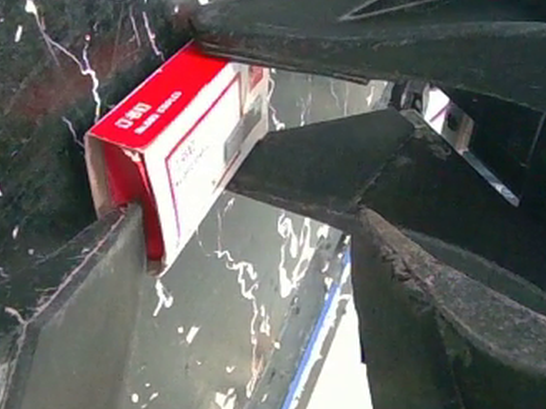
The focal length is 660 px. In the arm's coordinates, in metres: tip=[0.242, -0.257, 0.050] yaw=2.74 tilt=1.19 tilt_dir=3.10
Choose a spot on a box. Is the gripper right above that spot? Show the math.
Box: pixel (167, 150)
Where the gripper would land: (182, 204)
Offset right in the picture ≈ -0.004 m
Offset up in the picture ≈ 0.018 m
Picture right, in the arm's axes = (cos(yaw), sin(yaw)) = (cos(2.74), sin(2.74)) = (-0.920, 0.391)
Picture up, in the arm's axes = (-sin(yaw), cos(yaw)) = (-0.391, -0.920)
Move = offset right × picture right + offset up × picture up = -0.004 × (-0.920, 0.391) + 0.018 × (-0.391, -0.920) = (-0.003, -0.018) m
New position = tip + move = (0.242, -0.257) + (-0.003, -0.018) = (0.239, -0.275) m
Length of the move = √((-0.003)² + (-0.018)²) = 0.018 m
Lined up (within 0.02 m)? 0.018 < 0.02, so yes
